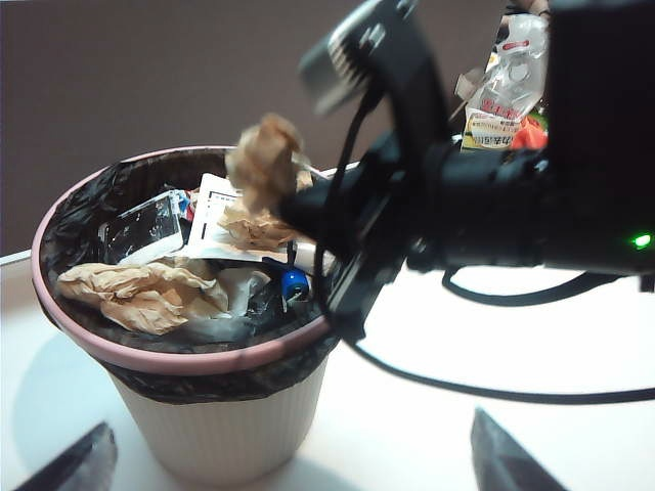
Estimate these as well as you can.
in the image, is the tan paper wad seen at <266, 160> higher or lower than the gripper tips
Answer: In the image, the tan paper wad seen at <266, 160> appears higher than the gripper tips.
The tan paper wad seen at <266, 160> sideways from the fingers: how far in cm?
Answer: Probably 3.1 centimeters to the left.
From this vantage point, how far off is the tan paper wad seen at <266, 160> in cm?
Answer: 25.5 centimeters.
